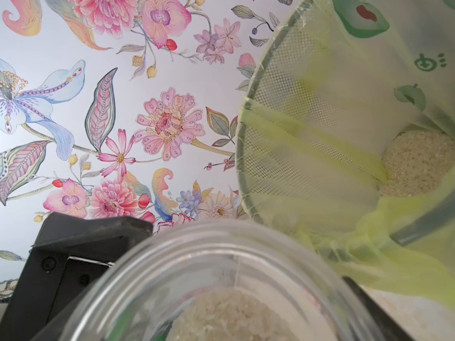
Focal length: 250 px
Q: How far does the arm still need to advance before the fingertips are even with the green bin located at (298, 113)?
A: 23.2 centimeters.
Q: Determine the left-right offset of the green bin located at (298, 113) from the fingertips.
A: Right by 9.1 centimeters.
